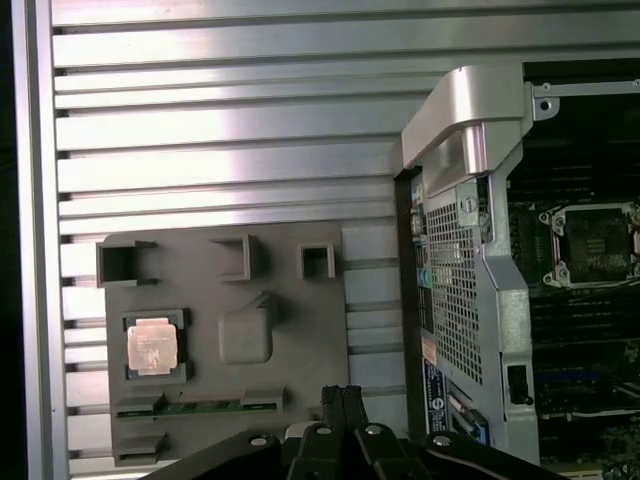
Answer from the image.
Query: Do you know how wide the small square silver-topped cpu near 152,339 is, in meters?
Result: Around 0.044 m across.
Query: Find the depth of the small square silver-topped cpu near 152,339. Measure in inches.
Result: The depth is 13.6 in.
